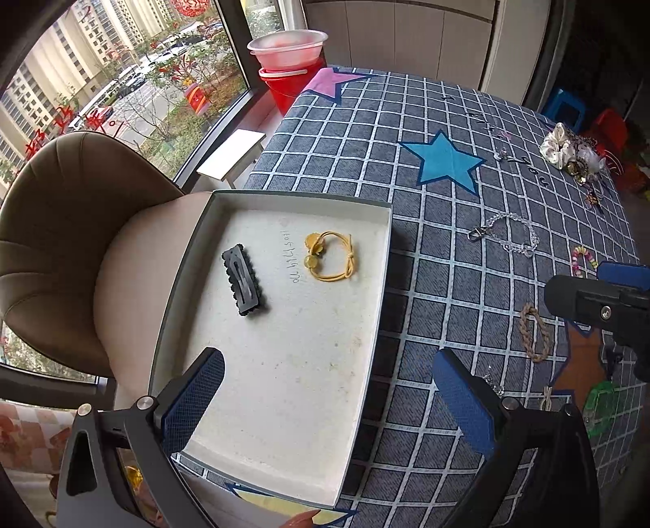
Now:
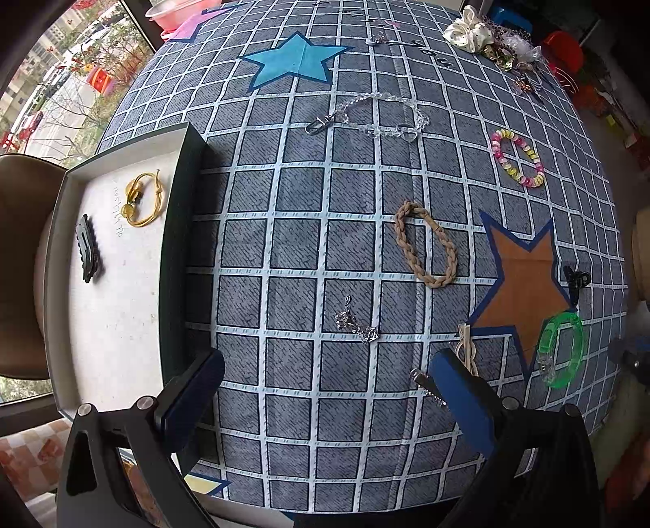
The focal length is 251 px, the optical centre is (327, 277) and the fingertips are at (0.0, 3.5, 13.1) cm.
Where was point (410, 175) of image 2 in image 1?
[528, 284]
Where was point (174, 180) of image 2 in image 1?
[389, 257]
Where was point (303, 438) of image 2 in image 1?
[440, 467]
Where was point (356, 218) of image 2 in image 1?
[499, 312]
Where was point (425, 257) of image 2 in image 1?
[532, 341]
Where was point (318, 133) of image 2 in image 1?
[476, 241]
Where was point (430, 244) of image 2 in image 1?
[536, 333]
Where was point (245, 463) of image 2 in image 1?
[382, 493]
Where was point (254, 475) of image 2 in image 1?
[385, 503]
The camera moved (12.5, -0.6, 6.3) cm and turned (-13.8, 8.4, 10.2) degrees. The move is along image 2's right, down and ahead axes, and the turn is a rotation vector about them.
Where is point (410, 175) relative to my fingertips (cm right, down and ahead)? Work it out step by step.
Match in image 1: (528, 284)
Lens distortion: too large to triangulate
Depth ~ 18.2 cm
Right of the camera ~ 6.6 cm
Down from the camera ~ -8.2 cm
Offset = (right, down, depth) - fingertips = (6.6, -8.2, 18.2) - (0.0, 3.5, 13.1) = (6.6, -11.7, 5.1) cm
Would closing now pinch that exact spot? no
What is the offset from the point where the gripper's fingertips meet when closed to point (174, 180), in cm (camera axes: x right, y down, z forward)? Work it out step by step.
Match in image 1: (389, 257)
Lens distortion: too large to triangulate
Depth ~ 14.9 cm
Right of the camera ~ -11.2 cm
Down from the camera ~ -7.1 cm
Offset = (right, down, depth) - fingertips = (-11.2, -7.1, 14.9) - (0.0, 3.5, 13.1) = (-11.2, -10.6, 1.8) cm
Would closing now pinch that exact spot? no
